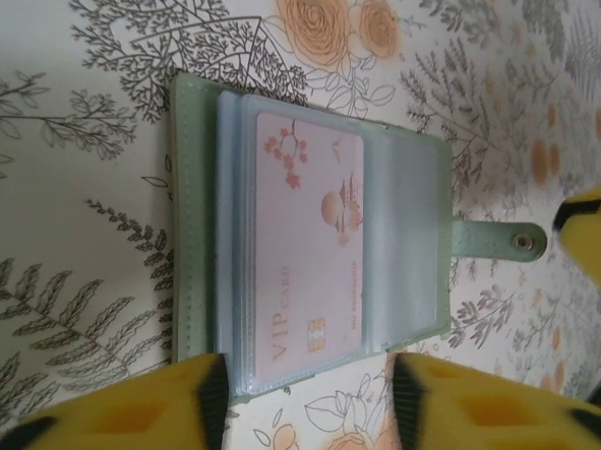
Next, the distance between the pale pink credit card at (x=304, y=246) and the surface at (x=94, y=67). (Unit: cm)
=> Around 8.3 cm.
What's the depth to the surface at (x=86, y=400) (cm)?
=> 6.9 cm from the camera.
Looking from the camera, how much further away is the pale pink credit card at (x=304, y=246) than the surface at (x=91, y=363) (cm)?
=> 3.6 cm farther.
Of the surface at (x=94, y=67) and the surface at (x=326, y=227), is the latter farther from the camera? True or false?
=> true
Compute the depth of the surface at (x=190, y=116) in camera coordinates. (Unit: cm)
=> About 12.1 cm.
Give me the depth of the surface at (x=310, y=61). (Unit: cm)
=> Somewhere near 15.6 cm.
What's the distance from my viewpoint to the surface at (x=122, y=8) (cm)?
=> I'd estimate 10.9 cm.
